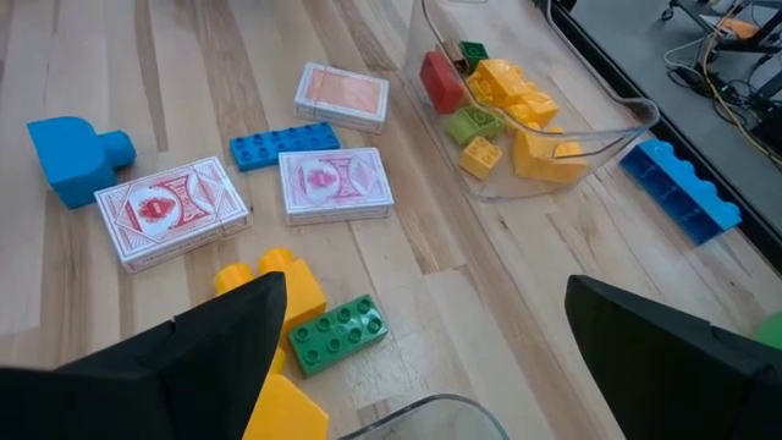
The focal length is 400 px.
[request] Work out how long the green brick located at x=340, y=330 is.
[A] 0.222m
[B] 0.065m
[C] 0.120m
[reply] [B]
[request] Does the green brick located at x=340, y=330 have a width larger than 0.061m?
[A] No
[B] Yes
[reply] [A]
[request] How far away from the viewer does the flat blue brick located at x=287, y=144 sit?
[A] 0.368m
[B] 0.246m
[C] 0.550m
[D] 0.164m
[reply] [A]
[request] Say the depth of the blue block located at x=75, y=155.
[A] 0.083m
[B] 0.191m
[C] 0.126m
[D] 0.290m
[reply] [D]
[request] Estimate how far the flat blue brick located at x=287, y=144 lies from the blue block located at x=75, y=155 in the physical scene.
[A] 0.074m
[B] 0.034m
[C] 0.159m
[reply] [C]
